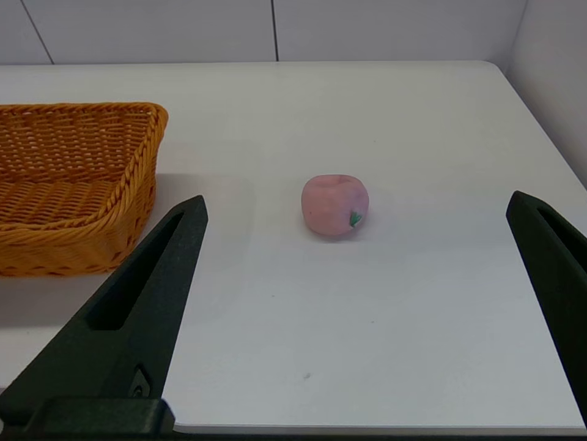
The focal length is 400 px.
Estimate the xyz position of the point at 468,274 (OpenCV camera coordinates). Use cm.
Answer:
(15.7, 4.8, 34.3)

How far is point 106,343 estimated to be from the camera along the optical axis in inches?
2.93

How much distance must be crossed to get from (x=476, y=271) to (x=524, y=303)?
0.047m

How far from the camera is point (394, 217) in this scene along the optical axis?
1.317 ft

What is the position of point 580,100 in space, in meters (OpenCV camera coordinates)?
(0.352, -0.147, 0.458)

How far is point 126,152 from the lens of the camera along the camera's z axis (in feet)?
1.482

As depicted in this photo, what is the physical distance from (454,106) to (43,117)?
0.509 meters

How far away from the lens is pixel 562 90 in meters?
0.495

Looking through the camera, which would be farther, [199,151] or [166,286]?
[199,151]

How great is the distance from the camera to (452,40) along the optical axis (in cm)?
63.2

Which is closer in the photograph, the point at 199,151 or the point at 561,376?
the point at 561,376

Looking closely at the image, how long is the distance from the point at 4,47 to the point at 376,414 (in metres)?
0.837

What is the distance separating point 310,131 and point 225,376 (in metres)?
0.335

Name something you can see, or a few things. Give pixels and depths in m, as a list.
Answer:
- peach (334,204): 0.359 m
- basket (43,184): 0.477 m

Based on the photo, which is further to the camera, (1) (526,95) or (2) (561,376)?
(1) (526,95)

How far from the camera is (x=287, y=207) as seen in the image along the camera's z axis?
42.5 centimetres

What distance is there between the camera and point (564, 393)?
265 millimetres

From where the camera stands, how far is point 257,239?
397mm
